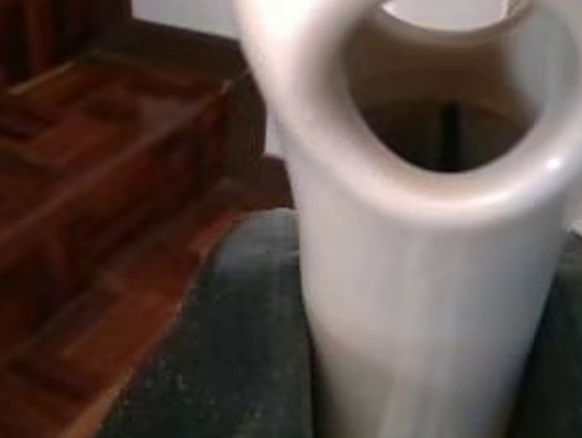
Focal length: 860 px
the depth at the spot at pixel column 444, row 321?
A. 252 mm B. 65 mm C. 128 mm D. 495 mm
B. 65 mm
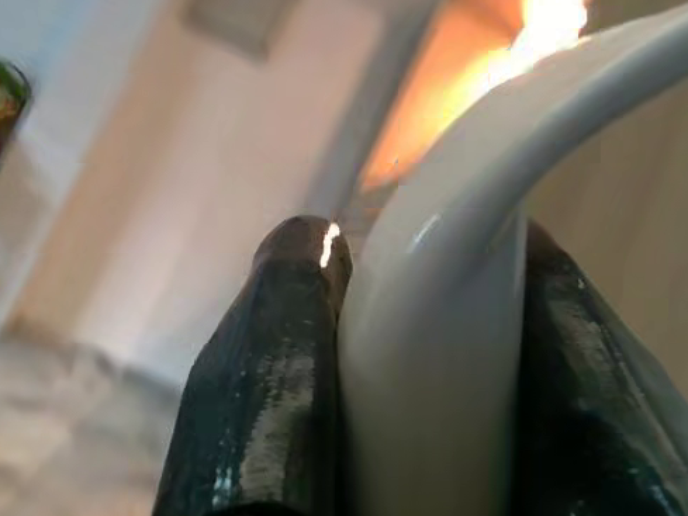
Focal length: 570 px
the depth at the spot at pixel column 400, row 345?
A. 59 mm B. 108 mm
A. 59 mm
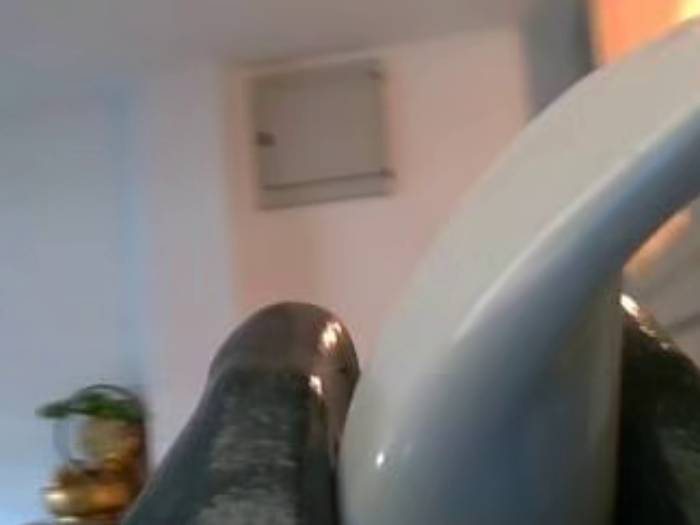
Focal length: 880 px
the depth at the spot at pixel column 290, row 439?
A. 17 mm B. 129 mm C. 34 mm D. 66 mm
D. 66 mm
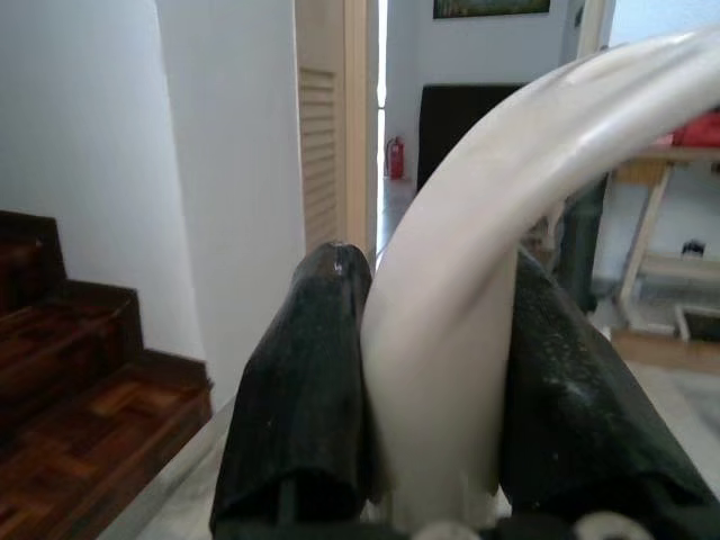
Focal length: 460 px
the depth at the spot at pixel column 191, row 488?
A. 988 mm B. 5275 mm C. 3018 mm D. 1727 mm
A. 988 mm
